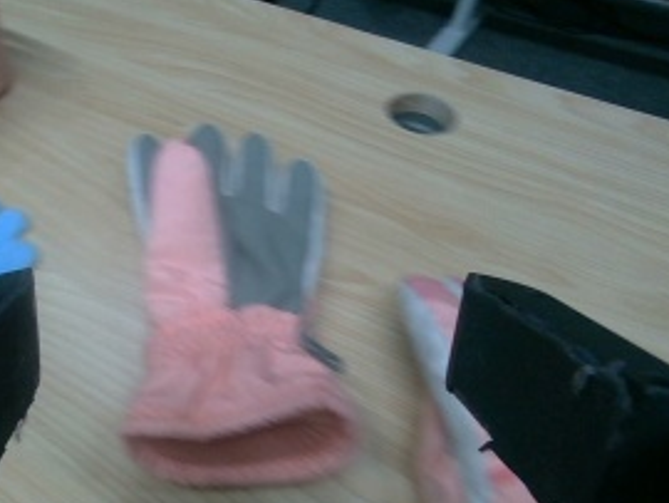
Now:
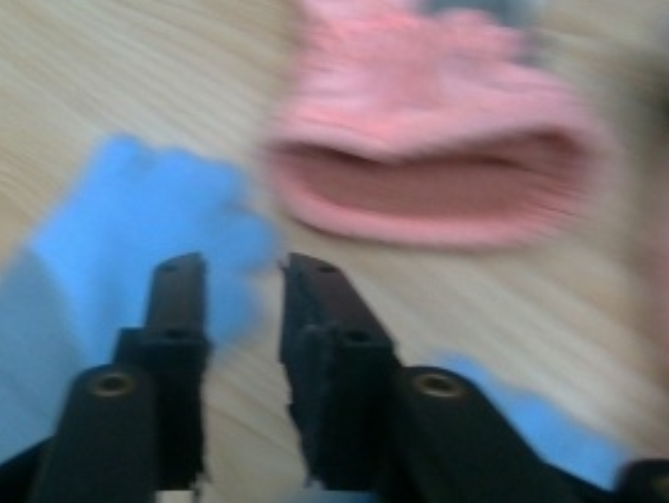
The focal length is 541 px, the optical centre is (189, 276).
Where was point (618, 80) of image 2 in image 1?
[388, 318]
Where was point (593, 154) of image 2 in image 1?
[345, 418]
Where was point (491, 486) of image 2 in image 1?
on the gripper
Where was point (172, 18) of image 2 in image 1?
[56, 301]
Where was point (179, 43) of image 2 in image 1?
[62, 323]
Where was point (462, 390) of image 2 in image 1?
on the gripper
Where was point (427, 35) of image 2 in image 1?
[230, 330]
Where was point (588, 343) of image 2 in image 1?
out of view
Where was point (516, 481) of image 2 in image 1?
on the gripper
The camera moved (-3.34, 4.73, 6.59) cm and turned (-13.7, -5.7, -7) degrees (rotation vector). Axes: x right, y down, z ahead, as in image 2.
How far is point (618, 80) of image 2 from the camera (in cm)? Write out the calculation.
In image 1: (388, 318)
Lens distortion: small
Corrected for the turn = (388, 318) rotated by (13.7, 5.7, 7) degrees = (454, 216)
Parallax in x = 454 − 618 = -164 px
Pixels from centre = 454 − 189 = 265 px
Depth = (focal length × move right − pixels from centre × move ahead) ÷ parallax = (541 × (-3.34) − 265 × 6.59) ÷ (-164) = (-1806.94 − 1746.35) ÷ (-164) = -3553.29 ÷ (-164) = 21.7 cm
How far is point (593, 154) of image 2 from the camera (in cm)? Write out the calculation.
In image 1: (345, 418)
Lens distortion: small
Corrected for the turn = (345, 418) rotated by (13.7, 5.7, 7) degrees = (387, 309)
Parallax in x = 387 − 593 = -206 px
Pixels from centre = 387 − 189 = 198 px
Depth = (focal length × move right − pixels from centre × move ahead) ÷ parallax = (541 × (-3.34) − 198 × 6.59) ÷ (-206) = (-1806.94 − 1304.82) ÷ (-206) = -3111.76 ÷ (-206) = 15.1 cm
